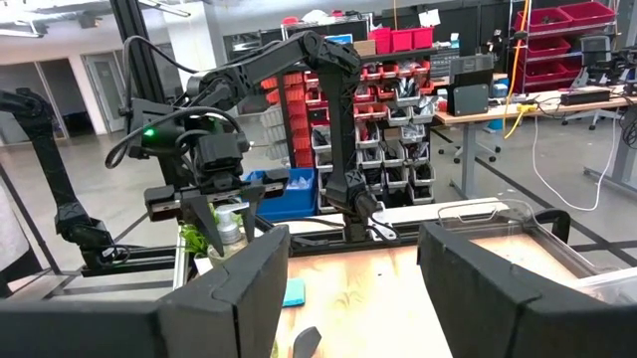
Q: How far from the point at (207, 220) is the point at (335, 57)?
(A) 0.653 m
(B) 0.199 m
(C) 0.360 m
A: (C) 0.360 m
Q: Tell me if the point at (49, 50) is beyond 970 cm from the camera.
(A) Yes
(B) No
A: (B) No
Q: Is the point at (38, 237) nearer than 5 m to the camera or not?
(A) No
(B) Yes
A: (B) Yes
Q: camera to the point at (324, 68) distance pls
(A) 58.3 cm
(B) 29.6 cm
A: (A) 58.3 cm
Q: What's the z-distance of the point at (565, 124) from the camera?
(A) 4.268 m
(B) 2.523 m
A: (A) 4.268 m
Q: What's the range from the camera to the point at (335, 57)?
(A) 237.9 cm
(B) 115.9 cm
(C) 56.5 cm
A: (C) 56.5 cm
